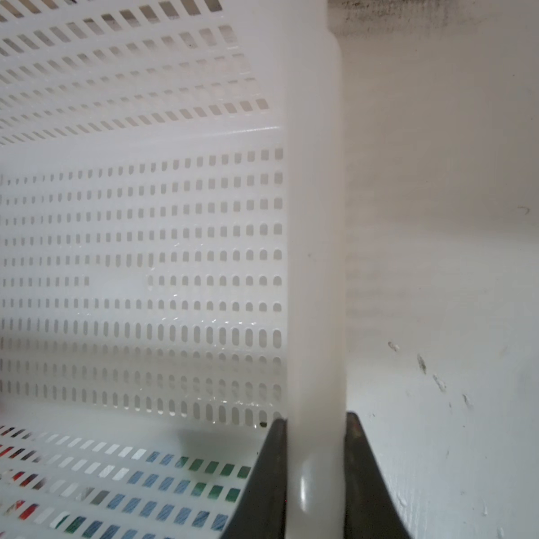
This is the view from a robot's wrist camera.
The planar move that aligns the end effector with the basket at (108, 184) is 14.8 centimeters to the left and 3.8 centimeters up.
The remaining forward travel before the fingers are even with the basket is 16.5 centimeters.
